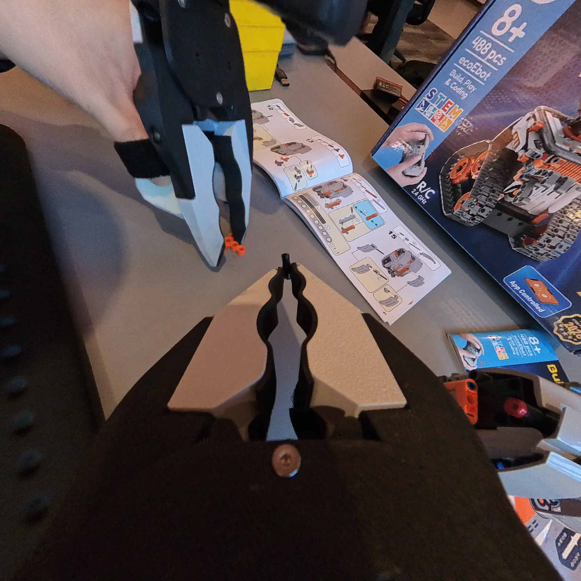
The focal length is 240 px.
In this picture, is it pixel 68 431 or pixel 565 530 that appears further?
pixel 565 530

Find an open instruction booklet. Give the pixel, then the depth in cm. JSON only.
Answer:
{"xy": [346, 220], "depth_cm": 28.8}

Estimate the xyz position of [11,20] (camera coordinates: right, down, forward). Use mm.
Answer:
(-142, -137, 124)

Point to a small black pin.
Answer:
(285, 262)

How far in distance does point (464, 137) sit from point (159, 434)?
362mm

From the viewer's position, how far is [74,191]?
0.234 metres

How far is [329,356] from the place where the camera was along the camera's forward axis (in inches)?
3.09

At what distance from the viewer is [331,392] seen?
6.8 centimetres

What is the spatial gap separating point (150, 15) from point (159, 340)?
189mm

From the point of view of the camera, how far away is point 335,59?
488 mm

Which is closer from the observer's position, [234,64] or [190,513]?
[190,513]

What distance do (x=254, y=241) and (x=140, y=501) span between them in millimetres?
227

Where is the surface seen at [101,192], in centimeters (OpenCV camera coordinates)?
(-18.7, -9.7, 24.1)

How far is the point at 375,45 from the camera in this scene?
73.34 inches

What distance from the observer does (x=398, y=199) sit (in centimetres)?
34.0

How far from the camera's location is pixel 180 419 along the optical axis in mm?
62

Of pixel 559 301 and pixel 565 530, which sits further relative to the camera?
pixel 559 301

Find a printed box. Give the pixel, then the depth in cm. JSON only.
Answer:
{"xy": [503, 157], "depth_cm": 24.8}

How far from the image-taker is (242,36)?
315mm

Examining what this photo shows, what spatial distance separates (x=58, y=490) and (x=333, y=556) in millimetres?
168
